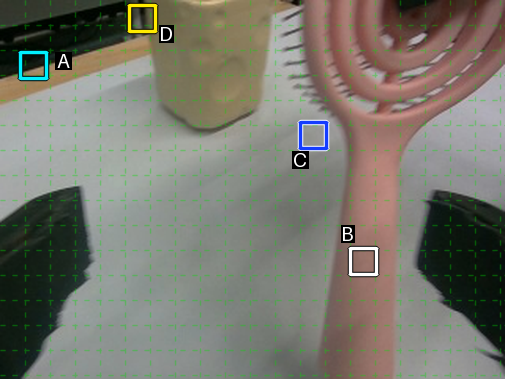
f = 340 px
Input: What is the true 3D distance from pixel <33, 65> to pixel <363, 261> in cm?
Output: 198.7 cm.
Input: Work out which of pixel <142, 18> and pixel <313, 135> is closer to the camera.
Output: Pixel <313, 135>.
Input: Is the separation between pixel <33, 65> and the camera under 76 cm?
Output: No.
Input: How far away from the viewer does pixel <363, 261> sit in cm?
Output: 12.5 cm.
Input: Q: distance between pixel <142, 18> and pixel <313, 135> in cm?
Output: 181.2 cm.
